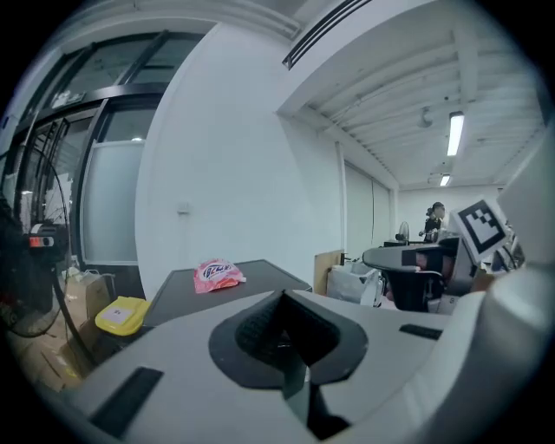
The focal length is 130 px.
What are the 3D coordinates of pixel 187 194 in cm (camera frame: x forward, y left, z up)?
(87.3, 69.7, 22.5)

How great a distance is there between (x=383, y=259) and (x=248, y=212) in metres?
1.072

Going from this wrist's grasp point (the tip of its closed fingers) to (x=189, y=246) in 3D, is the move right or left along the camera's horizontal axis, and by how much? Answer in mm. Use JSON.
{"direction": "left", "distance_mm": 692}

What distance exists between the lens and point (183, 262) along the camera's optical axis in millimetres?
856

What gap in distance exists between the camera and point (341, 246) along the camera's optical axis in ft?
5.934

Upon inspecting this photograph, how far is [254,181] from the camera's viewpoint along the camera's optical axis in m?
1.143

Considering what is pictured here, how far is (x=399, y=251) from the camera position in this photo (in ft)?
0.398

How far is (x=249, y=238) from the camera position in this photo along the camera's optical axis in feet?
3.695

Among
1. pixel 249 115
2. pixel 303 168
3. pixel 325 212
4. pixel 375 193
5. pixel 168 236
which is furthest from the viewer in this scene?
pixel 375 193

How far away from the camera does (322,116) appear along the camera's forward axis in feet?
4.915

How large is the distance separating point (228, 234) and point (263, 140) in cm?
97.7

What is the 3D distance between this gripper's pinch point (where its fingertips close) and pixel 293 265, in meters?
1.328

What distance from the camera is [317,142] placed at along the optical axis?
1573mm

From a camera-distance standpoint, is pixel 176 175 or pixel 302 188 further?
pixel 302 188

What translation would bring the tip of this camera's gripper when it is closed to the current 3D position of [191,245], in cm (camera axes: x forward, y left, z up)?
(78.0, 68.1, -11.6)

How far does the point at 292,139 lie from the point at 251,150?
1.867 feet

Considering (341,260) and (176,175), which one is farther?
(341,260)

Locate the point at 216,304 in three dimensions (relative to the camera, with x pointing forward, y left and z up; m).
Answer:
(0.368, 0.206, -0.268)

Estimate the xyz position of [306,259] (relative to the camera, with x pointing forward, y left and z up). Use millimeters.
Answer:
(1459, -322, -415)

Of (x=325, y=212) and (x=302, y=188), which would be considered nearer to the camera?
(x=302, y=188)

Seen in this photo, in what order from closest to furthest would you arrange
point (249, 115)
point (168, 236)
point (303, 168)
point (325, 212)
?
1. point (168, 236)
2. point (249, 115)
3. point (303, 168)
4. point (325, 212)

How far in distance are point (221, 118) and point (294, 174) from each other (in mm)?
922

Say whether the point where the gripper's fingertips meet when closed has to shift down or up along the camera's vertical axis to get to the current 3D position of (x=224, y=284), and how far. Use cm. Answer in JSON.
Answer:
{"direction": "down", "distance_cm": 20.0}

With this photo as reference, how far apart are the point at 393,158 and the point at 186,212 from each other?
12.851ft

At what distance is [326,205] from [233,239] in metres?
1.208

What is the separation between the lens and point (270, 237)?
123.2 centimetres

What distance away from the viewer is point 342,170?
179.6 centimetres
